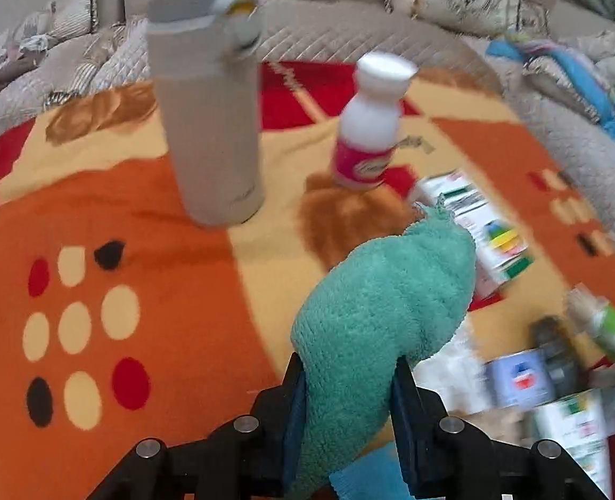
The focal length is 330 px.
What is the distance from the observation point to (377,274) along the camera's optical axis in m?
0.12

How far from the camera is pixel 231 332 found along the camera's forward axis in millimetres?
195

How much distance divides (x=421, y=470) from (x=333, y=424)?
47 mm

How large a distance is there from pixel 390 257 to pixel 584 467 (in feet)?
0.53

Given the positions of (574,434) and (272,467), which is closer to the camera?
(272,467)

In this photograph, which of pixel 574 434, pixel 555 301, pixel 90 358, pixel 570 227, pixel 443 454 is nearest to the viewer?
pixel 443 454

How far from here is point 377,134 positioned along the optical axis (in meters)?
0.23

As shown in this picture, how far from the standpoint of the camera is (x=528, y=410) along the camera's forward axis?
13.2 centimetres

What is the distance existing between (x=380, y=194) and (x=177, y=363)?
203 mm

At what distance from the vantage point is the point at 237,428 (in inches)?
3.02

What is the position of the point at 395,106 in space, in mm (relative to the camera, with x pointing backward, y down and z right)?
(-222, -109, 62)

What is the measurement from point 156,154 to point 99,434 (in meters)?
0.24

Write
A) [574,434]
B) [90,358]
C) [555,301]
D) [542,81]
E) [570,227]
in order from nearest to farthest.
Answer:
[574,434]
[90,358]
[555,301]
[570,227]
[542,81]

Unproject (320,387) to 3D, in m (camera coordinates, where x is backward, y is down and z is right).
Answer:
(-0.105, 0.047, 0.004)

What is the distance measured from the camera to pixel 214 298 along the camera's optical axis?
0.21 metres

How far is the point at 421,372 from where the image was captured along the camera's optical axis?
0.535 feet

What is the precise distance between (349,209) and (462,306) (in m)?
0.15

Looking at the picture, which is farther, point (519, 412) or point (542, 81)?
point (542, 81)

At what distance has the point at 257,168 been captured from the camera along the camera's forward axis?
22.7 centimetres

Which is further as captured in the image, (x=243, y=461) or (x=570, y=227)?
(x=570, y=227)

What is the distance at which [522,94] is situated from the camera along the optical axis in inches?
36.59

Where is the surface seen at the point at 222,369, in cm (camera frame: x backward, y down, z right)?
(-18.2, 6.9, -5.2)

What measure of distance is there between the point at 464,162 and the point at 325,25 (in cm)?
80.6
